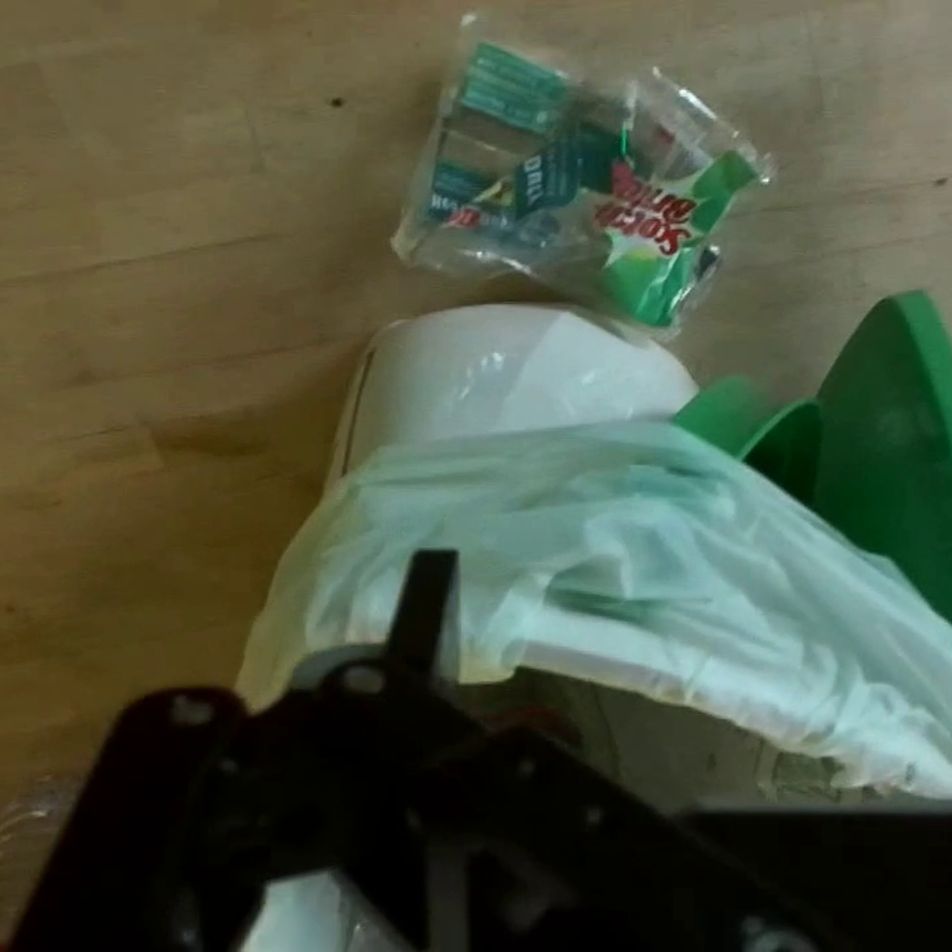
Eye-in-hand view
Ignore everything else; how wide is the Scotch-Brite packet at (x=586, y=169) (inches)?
3.0 in
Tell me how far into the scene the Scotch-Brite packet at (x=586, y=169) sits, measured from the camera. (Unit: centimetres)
34.2 cm
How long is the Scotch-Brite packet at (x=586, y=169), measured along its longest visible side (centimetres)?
11.1 cm
